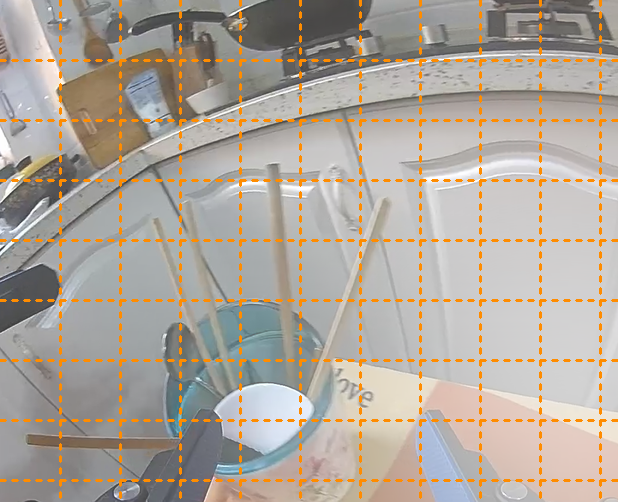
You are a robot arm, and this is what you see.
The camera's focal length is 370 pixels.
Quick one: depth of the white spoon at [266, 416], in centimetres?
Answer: From the lens, the white spoon at [266, 416] is about 17.8cm away.
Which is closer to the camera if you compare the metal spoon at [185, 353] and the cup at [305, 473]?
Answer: Comparing the metal spoon at [185, 353] and the cup at [305, 473], the smaller distance from the camera belongs to the cup.
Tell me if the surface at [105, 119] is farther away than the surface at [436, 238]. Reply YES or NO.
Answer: YES
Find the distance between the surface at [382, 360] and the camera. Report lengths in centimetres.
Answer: The camera is separated from the surface at [382, 360] by 73.6cm.
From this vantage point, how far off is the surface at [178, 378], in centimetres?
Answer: Relative to the camera, the surface at [178, 378] sits at a depth of 23.6cm.
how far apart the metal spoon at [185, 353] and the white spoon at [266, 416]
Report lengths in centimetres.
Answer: The metal spoon at [185, 353] and the white spoon at [266, 416] sit about 9.6cm from each other.
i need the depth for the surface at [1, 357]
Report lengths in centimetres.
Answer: Seen from the camera, the surface at [1, 357] lies at a depth of 44.8cm.
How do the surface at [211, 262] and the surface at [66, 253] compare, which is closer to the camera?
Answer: Of the surface at [211, 262] and the surface at [66, 253], the camera is closer to the surface at [66, 253].
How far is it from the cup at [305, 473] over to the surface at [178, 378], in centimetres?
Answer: The segment joining the cup at [305, 473] and the surface at [178, 378] has a length of 10.9cm.
